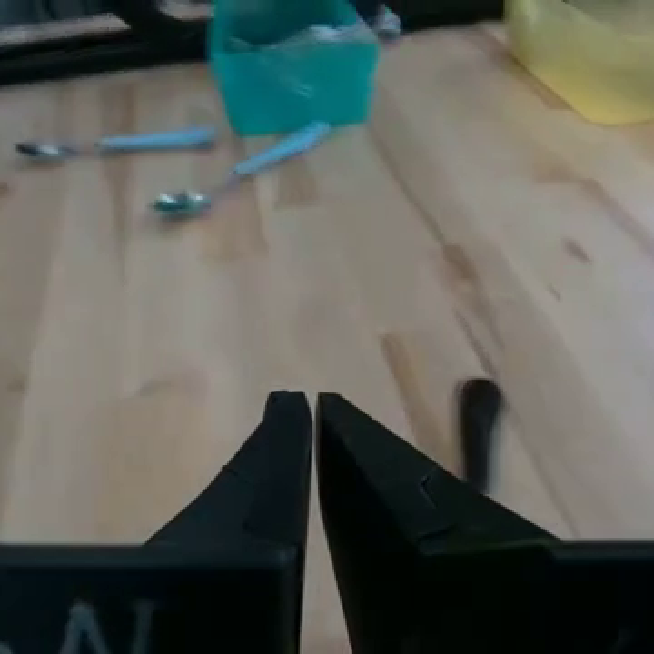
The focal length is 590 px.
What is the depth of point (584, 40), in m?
0.43
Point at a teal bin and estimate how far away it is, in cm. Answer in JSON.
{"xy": [295, 79], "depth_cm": 43.5}
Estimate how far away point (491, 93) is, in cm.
48.8
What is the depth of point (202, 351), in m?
0.30
